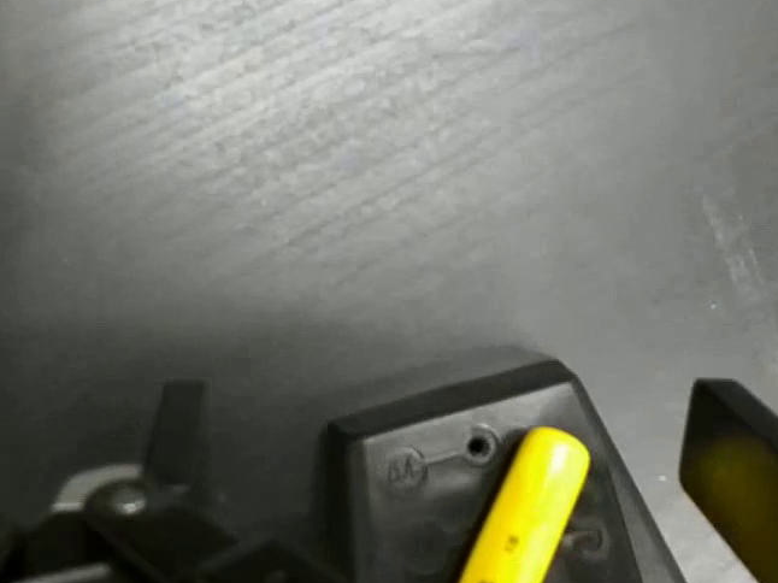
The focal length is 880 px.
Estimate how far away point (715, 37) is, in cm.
20.6
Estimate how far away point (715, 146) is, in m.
0.21
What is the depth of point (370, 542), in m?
0.18
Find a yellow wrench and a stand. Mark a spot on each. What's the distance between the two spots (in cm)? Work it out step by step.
Yellow wrench: pixel (525, 513), depth ≈ 17.5 cm
Stand: pixel (395, 513), depth ≈ 18.4 cm
Difference in the image plane ≈ 2.5 cm
Depth difference = 18.4 - 17.5 = 0.9 cm
Straight-line distance = √(difference in the image plane² + depth difference²) = √(2.5² + 0.9²) = 2.7 cm
